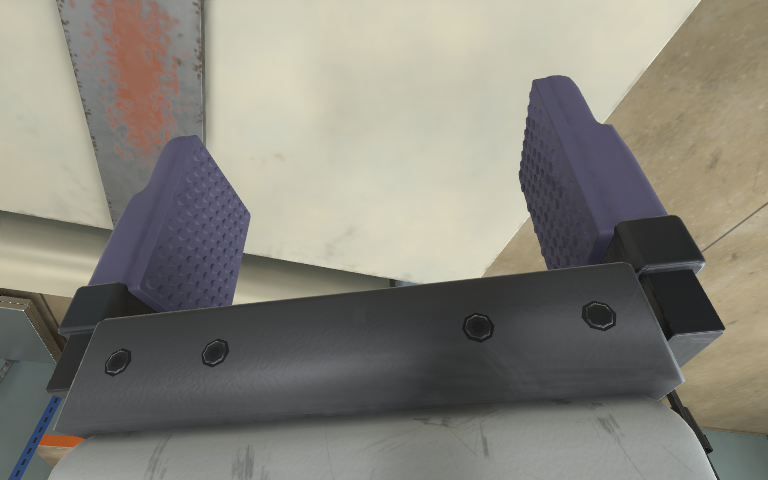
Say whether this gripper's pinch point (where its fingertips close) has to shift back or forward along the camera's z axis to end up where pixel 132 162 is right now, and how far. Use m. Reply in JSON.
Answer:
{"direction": "forward", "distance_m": 0.112}

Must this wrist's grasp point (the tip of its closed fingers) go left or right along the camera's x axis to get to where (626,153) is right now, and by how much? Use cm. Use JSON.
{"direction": "right", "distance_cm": 5.6}

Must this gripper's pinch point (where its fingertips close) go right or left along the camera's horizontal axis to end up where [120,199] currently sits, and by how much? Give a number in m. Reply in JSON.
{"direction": "left", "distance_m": 0.165}

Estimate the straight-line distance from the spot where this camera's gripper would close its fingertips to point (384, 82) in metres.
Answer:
0.102

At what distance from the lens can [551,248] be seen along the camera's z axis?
0.356 feet

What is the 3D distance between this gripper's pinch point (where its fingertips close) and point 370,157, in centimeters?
12.2

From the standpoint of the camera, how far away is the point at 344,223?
29.0 cm

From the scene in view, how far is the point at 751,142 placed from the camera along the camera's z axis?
1.212m

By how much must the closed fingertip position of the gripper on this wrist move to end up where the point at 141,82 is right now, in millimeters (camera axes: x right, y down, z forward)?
(-117, -53, 75)

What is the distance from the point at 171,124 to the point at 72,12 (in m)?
0.060

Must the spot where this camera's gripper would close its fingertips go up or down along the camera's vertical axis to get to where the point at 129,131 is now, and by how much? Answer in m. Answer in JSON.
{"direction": "up", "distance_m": 0.034}

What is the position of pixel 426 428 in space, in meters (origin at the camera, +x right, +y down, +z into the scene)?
(0.006, 0.026, 0.056)

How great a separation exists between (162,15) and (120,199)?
0.130 m

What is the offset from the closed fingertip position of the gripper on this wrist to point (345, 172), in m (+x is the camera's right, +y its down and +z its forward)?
(-0.020, -0.016, 0.128)

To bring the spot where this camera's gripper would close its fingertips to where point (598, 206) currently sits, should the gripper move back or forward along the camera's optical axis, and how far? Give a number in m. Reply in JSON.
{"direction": "back", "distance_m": 0.048}

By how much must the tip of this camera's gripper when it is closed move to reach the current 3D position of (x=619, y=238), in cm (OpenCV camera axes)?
(4.8, 2.6, -5.3)

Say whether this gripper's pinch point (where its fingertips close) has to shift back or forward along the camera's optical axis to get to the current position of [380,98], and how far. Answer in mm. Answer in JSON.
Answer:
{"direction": "forward", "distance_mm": 91}

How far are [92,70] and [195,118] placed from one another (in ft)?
0.161

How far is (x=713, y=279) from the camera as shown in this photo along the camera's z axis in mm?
1719

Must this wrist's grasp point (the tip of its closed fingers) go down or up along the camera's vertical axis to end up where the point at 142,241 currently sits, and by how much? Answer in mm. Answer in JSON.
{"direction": "down", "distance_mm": 26}
